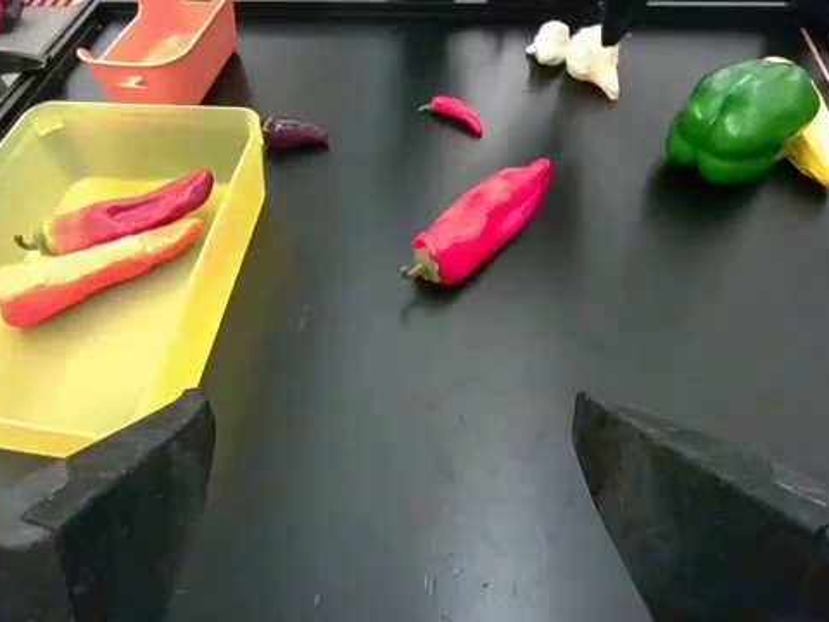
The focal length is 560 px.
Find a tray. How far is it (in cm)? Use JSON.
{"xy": [33, 389], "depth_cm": 35.4}
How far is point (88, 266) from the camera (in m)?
0.374
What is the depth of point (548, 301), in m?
0.363
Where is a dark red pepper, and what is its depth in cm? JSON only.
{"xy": [489, 215], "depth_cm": 37.1}
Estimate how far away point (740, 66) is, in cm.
38.4
